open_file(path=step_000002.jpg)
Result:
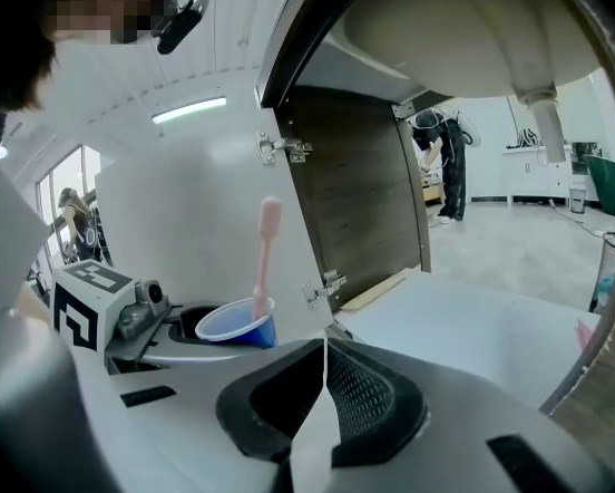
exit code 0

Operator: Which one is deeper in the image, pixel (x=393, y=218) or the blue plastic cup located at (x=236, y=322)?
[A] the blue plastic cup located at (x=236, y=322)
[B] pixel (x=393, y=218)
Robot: B
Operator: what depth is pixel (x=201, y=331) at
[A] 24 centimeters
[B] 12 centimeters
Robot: B
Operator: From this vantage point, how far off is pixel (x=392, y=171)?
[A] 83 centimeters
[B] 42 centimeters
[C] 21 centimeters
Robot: B
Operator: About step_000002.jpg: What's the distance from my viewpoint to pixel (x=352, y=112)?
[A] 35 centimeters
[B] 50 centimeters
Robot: A
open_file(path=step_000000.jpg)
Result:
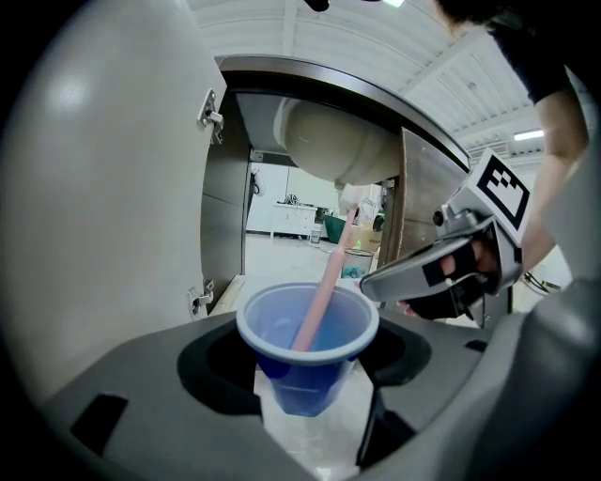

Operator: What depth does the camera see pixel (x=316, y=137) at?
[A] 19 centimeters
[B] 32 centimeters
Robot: B
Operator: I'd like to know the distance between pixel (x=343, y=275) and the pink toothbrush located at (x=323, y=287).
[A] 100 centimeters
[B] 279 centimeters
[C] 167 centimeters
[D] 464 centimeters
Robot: A
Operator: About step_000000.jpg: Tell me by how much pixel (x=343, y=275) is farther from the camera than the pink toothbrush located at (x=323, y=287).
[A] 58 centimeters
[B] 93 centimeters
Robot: B
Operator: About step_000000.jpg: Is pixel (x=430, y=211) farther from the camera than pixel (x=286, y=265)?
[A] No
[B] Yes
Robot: A
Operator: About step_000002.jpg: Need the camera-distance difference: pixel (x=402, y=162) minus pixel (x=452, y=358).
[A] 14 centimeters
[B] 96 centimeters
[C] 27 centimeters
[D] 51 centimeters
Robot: C
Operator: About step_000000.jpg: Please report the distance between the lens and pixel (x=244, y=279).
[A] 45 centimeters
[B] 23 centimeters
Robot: A
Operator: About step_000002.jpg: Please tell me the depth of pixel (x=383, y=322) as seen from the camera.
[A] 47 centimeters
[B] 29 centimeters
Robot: B
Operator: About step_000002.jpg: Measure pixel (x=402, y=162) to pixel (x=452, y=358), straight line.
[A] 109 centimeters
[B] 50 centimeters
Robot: B
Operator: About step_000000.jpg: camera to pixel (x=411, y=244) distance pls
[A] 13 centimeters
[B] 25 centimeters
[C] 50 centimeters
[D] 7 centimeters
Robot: B
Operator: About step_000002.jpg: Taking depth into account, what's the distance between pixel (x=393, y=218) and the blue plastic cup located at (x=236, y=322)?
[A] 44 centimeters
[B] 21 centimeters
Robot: A
